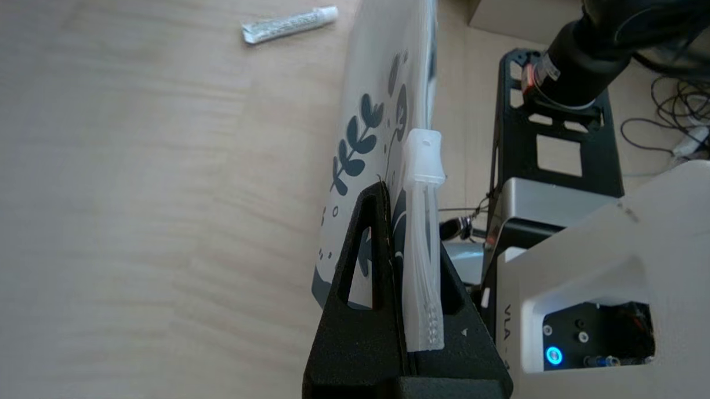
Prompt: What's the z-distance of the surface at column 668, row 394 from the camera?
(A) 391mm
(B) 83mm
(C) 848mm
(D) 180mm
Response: D

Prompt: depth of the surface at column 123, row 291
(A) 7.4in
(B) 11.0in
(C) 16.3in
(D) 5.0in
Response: A

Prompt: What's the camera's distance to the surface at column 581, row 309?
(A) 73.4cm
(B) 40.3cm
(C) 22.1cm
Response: B

